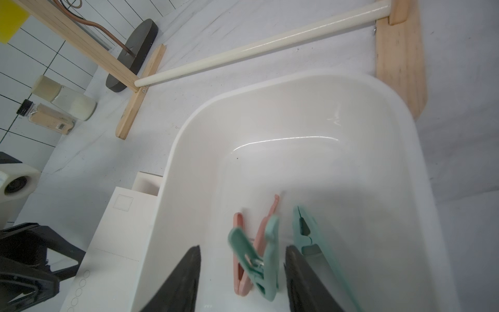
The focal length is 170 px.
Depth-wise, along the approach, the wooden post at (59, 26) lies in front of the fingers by 10.0 in.
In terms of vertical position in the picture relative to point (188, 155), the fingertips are further down.
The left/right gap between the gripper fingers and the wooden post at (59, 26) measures 11.1 in left.
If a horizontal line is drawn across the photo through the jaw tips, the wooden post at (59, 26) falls above it.
